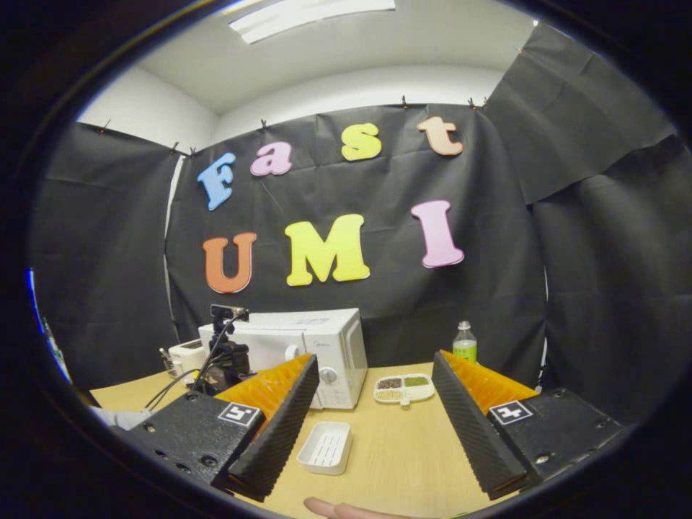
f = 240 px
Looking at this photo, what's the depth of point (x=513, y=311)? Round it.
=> 70 cm
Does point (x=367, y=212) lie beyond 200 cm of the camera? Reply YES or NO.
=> NO
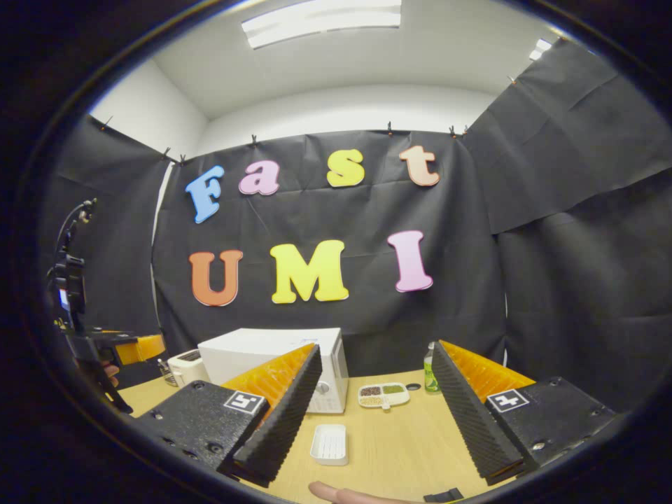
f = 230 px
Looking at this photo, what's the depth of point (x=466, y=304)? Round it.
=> 84 cm
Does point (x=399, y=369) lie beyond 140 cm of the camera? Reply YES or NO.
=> NO
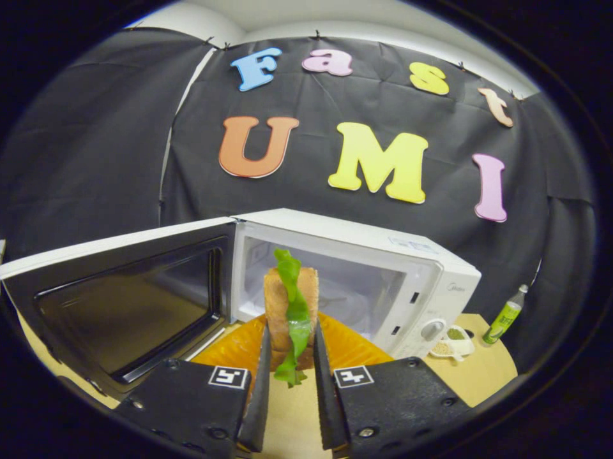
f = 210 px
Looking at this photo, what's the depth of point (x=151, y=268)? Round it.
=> 17 cm
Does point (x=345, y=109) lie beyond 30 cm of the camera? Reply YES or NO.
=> YES
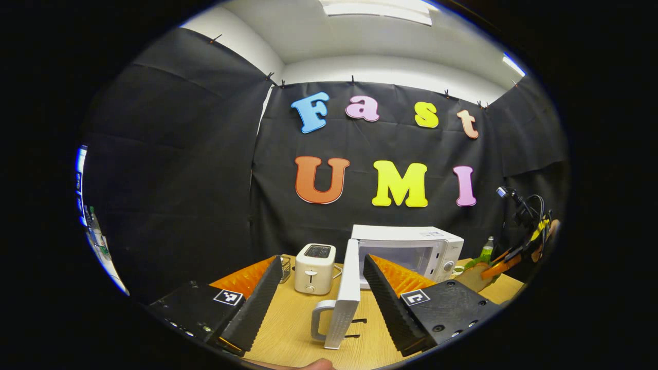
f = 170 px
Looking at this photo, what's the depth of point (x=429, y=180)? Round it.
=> 85 cm
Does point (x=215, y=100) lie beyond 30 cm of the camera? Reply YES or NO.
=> YES
